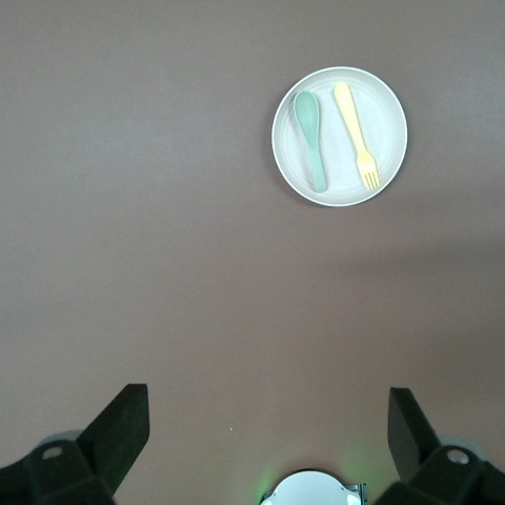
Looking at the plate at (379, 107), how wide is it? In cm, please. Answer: 20.2
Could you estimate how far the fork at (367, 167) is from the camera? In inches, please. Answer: 24.5
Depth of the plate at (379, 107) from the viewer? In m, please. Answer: 0.609
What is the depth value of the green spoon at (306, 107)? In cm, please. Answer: 59.9
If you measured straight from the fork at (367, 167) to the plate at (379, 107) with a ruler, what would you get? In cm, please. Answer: 9.0
